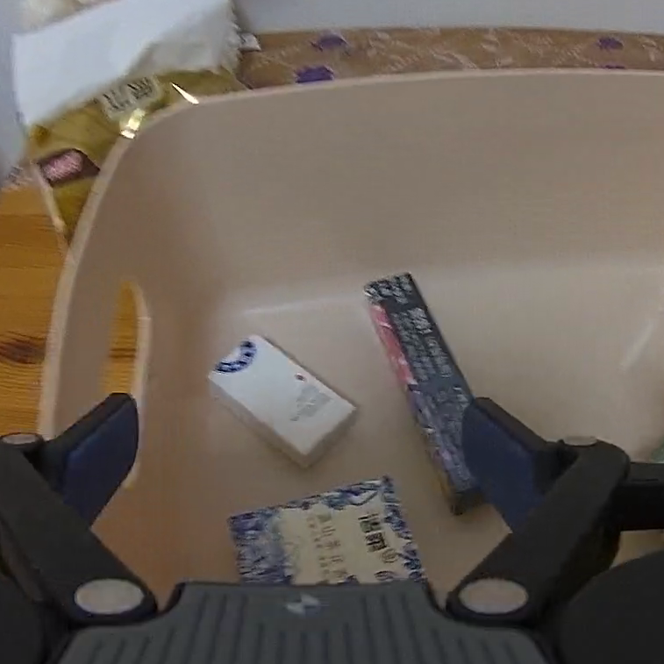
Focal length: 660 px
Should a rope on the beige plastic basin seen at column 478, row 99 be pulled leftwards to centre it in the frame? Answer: Yes.
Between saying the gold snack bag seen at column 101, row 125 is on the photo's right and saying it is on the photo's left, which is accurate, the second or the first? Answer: The second.
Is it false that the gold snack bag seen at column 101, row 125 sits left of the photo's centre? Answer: No.
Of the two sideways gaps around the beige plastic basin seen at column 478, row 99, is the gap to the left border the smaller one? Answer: No.
